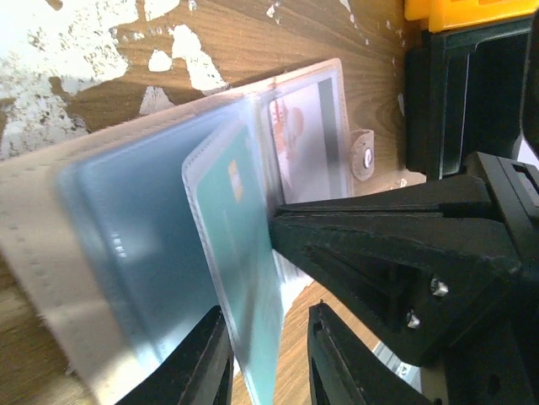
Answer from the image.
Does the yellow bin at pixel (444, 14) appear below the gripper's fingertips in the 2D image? No
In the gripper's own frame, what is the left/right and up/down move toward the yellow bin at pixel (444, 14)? Right: 111 mm, up: 92 mm
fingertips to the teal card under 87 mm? Yes
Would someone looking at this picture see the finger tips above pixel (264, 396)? Yes
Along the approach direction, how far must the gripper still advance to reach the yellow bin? About 170 mm
